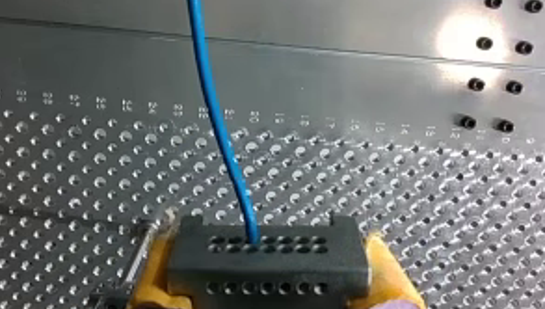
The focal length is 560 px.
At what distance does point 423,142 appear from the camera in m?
0.450

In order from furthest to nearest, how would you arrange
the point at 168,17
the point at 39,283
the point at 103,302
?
the point at 39,283, the point at 168,17, the point at 103,302

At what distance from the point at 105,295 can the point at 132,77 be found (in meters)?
0.168

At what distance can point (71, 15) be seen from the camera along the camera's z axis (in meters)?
0.415

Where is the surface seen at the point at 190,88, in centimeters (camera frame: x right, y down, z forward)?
(-6.3, -5.1, 43.3)

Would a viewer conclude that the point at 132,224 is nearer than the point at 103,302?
No

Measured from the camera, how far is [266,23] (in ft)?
1.381

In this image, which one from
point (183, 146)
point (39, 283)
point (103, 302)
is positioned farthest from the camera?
point (39, 283)

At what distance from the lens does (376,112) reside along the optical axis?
44.2cm

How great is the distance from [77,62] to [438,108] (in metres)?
0.280

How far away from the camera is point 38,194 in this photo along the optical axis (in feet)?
1.482

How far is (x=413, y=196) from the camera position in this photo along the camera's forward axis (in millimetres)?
462

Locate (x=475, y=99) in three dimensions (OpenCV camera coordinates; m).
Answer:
(0.157, -0.042, 0.442)

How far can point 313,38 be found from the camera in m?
0.425

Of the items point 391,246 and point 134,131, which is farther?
point 391,246

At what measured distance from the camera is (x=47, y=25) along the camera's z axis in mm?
419

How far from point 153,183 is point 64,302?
0.136 meters

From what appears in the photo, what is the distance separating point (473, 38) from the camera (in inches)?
16.89

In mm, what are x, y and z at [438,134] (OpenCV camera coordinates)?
(131, -15, 449)

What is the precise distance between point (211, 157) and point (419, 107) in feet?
0.553

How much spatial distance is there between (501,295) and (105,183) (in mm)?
352

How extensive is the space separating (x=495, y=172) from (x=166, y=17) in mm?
287

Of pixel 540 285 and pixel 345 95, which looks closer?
pixel 345 95
